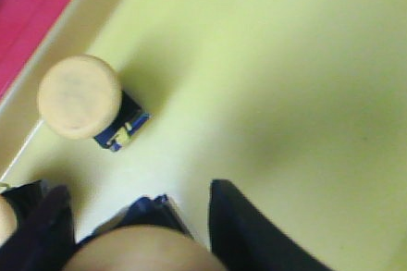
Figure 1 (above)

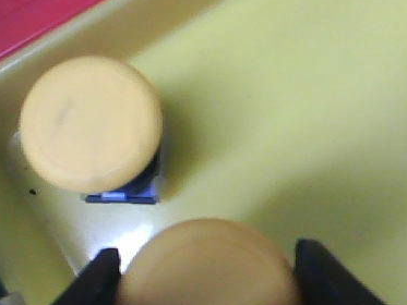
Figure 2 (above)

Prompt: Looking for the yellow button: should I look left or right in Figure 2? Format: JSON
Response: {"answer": "left"}

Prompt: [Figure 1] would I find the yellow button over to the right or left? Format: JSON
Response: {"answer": "left"}

